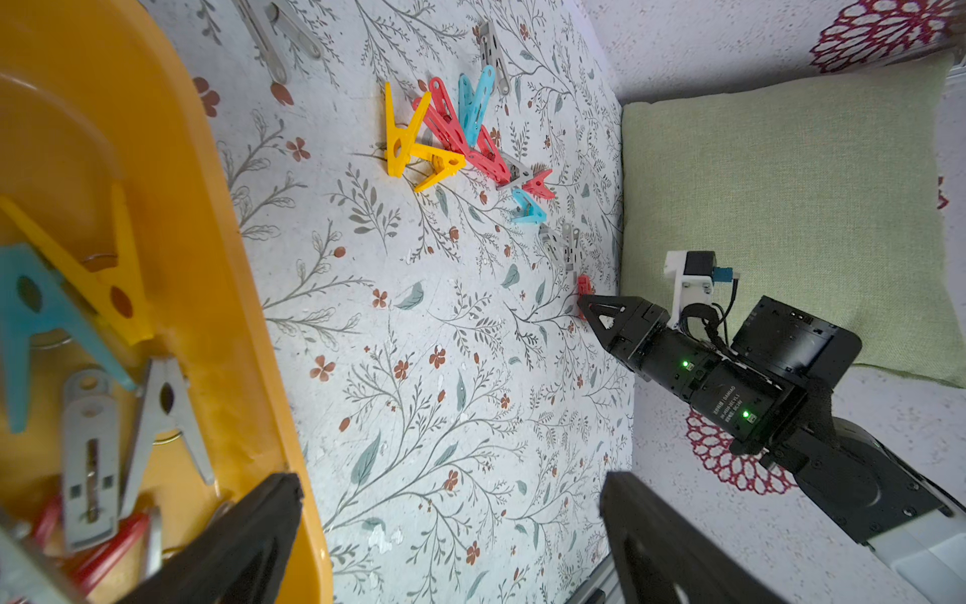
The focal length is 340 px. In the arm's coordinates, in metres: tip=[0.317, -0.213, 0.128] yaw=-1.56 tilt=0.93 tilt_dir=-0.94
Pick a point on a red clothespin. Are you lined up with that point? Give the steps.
Red clothespin: at (535, 187)
Going straight down, the gripper lands at: (284, 405)
Offset right in the image ≈ 0.247 m
Offset up in the image ≈ 0.166 m
Image right, in the arm's axes = (cos(yaw), sin(yaw)) = (cos(-1.56), sin(-1.56)) = (0.011, -1.000)
Image up, in the arm's axes = (-sin(yaw), cos(yaw)) = (1.000, 0.011)
Move = offset right · image right + offset up · image up = 0.247 · (0.011, -1.000) + 0.166 · (1.000, 0.011) = (0.169, -0.245) m
New position = tip + move = (0.317, -0.213) + (0.169, -0.245) = (0.486, -0.458) m
Length of the move = √(0.169² + (-0.245)²) = 0.298 m
Lined up (within 0.02 m)? 0.298 ≥ 0.02, so no
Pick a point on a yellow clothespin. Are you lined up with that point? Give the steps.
Yellow clothespin: at (112, 288)
Going straight down, the gripper lands at: (284, 405)
Offset right in the image ≈ -0.065 m
Offset up in the image ≈ 0.056 m
Image right, in the arm's axes = (cos(yaw), sin(yaw)) = (cos(-1.56), sin(-1.56)) = (0.011, -1.000)
Image up, in the arm's axes = (-sin(yaw), cos(yaw)) = (1.000, 0.011)
Move = offset right · image right + offset up · image up = -0.065 · (0.011, -1.000) + 0.056 · (1.000, 0.011) = (0.055, 0.066) m
New position = tip + move = (0.317, -0.213) + (0.055, 0.066) = (0.372, -0.147) m
Length of the move = √(0.055² + 0.066²) = 0.086 m
Lined up (within 0.02 m)? 0.086 ≥ 0.02, so no
